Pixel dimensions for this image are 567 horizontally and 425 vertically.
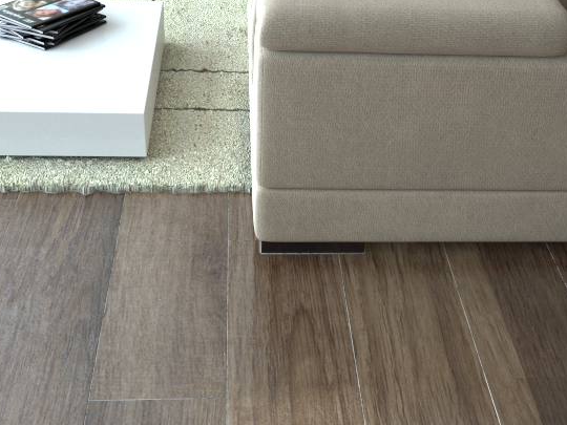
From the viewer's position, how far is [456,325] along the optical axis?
2.30 m

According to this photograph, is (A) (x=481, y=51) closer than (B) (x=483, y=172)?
Yes

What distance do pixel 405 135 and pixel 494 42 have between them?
12.4 inches

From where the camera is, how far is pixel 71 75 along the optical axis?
2.98m

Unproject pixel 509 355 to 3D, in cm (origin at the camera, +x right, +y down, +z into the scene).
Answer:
(55, 34, 222)

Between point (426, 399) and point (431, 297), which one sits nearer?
point (426, 399)

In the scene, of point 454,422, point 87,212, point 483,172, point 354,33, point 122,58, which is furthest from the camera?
point 122,58

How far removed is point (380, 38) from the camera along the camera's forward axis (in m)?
2.17

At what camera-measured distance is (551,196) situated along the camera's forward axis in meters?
2.45

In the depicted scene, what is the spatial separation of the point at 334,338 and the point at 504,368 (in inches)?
16.2

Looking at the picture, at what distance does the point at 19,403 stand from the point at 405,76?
1154 mm

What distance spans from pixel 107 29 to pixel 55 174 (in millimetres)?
720

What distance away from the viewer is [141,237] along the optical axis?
2.58 metres

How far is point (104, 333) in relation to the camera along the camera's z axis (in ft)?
7.37

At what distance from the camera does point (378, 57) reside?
2218mm

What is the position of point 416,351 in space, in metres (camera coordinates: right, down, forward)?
(0.32, 0.33, 2.22)

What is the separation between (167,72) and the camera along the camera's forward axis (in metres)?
3.38

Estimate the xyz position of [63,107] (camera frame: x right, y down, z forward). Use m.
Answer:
(-0.65, -0.31, 2.79)

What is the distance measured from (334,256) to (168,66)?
1260 mm

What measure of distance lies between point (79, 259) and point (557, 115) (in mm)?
1290

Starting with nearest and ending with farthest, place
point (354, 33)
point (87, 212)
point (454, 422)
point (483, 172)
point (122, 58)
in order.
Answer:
point (454, 422) < point (354, 33) < point (483, 172) < point (87, 212) < point (122, 58)

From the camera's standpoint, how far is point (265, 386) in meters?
2.11

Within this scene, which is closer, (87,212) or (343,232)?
(343,232)
